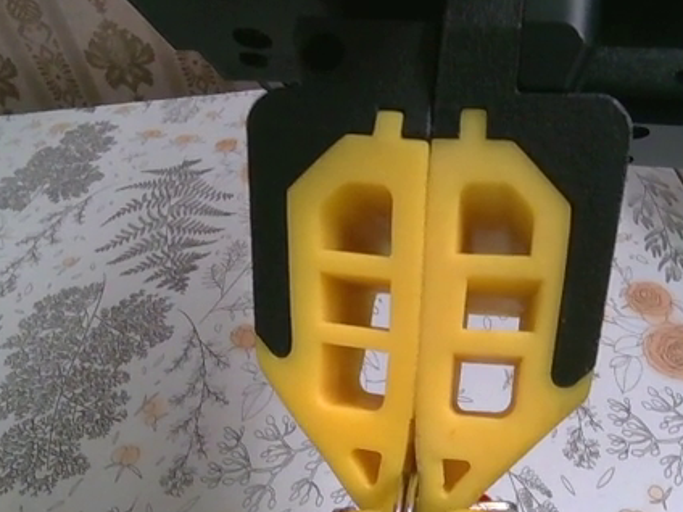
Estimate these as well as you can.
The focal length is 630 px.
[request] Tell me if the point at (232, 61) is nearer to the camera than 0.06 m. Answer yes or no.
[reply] No
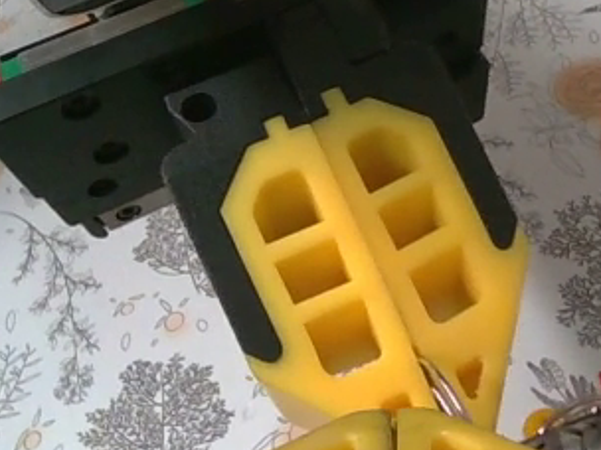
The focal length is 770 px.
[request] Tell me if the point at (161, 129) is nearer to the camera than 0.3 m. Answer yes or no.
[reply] Yes
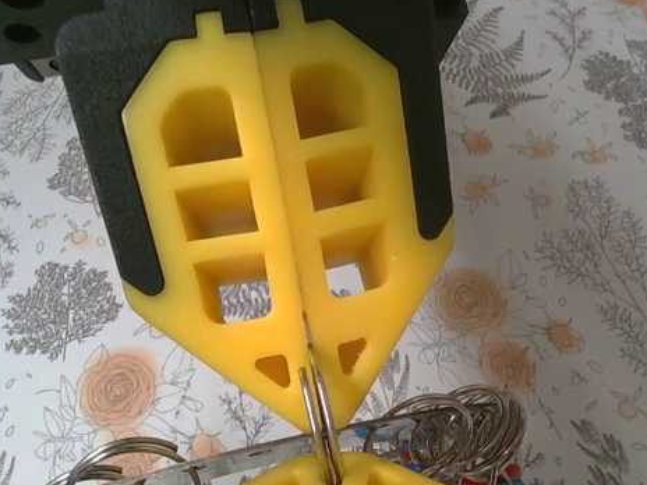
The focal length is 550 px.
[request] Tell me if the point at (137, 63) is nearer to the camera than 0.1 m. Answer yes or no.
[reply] Yes
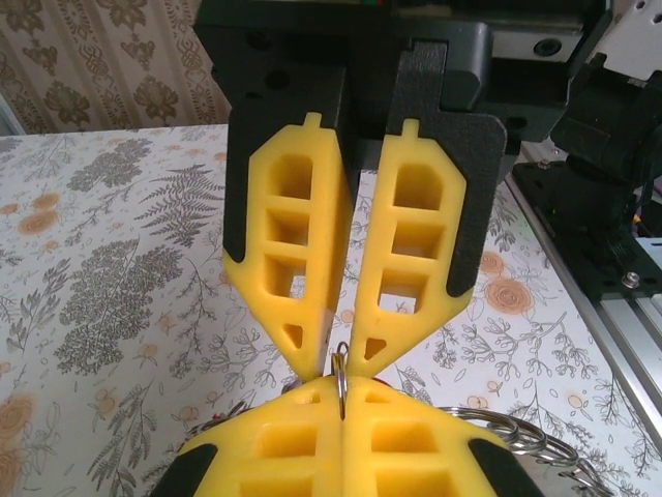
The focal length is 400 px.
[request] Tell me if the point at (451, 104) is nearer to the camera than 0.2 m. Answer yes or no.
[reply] Yes
